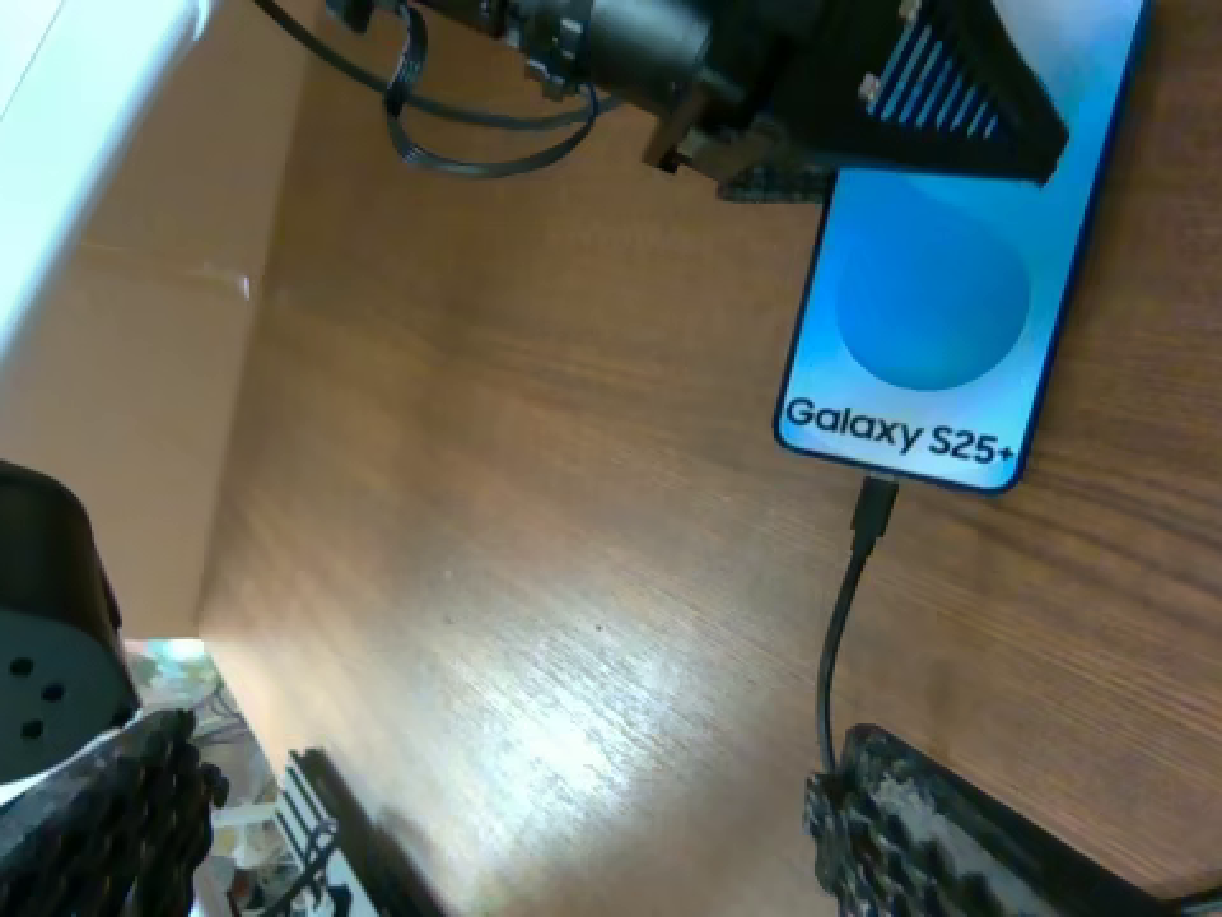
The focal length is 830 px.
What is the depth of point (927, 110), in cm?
21.2
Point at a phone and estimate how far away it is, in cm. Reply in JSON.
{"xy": [945, 255], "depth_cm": 25.5}
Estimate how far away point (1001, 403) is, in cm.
25.0
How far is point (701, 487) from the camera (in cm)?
36.1
